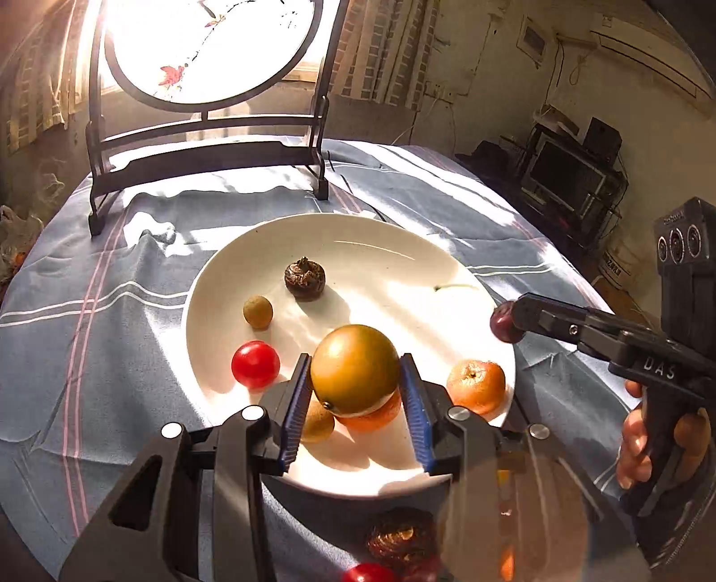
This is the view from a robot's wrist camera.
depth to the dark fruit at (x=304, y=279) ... 21.6 cm
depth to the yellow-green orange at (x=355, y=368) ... 9.8 cm
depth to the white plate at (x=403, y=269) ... 27.7 cm
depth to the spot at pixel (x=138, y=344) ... 15.4 cm
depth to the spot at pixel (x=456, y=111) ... 109.2 cm
